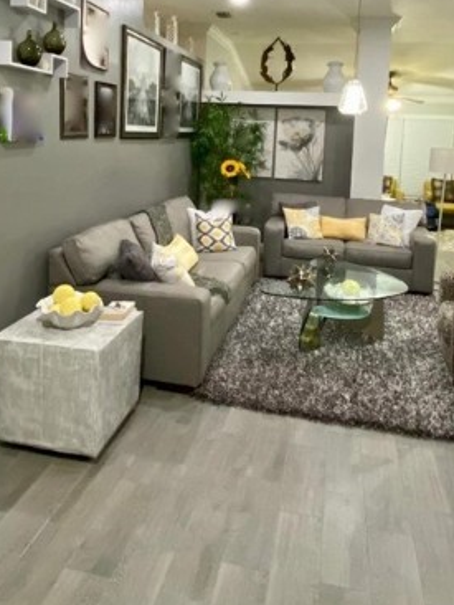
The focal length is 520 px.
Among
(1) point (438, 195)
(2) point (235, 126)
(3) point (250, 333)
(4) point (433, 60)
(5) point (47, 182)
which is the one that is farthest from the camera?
(1) point (438, 195)

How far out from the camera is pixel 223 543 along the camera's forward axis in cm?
218

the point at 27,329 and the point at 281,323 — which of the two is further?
the point at 281,323

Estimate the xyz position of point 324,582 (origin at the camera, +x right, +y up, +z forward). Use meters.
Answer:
(0.32, -0.89, 2.04)

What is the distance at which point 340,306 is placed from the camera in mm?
3614

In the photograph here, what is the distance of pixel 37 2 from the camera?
7.69 feet

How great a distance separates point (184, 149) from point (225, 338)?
2.59 metres

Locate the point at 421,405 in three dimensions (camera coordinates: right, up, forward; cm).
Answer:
(106, -51, 309)

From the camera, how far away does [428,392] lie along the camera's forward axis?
10.6 feet

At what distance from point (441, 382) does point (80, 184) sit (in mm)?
2605

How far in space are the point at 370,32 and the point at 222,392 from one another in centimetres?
405

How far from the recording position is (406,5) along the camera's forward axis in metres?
4.48

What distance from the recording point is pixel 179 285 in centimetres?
321

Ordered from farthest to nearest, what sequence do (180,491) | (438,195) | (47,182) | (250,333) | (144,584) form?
(438,195) > (250,333) > (47,182) > (180,491) > (144,584)

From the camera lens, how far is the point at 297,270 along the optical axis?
3.90 metres

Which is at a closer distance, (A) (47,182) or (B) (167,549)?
(B) (167,549)

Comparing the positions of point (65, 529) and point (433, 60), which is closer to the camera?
point (65, 529)

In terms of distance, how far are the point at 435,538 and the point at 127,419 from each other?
1476mm

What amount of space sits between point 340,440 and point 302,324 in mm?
1258

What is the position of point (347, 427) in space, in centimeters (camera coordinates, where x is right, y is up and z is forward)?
(62, -59, 294)

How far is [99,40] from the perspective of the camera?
10.6ft

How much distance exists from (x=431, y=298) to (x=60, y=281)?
138 inches

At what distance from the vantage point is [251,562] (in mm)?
2098
